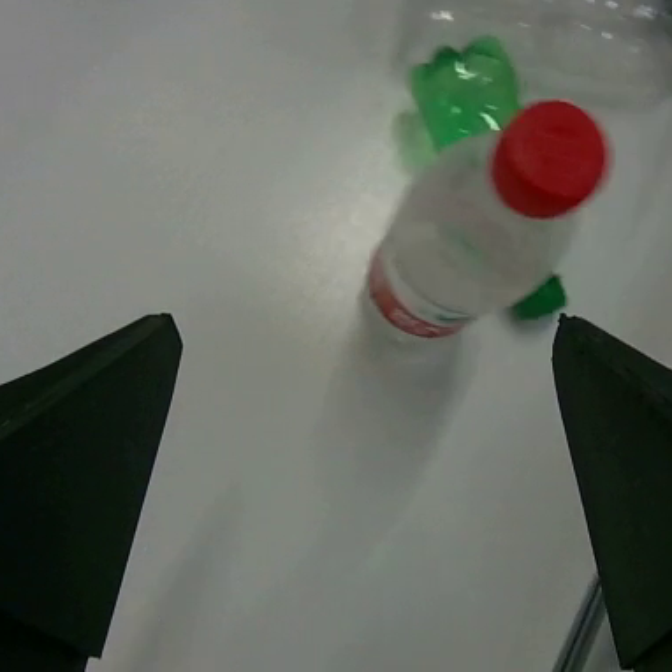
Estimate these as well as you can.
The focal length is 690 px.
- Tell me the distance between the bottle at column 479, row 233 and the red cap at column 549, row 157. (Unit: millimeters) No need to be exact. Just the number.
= 49
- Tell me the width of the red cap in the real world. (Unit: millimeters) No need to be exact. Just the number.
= 33
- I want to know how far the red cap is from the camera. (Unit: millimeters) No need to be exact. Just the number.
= 190
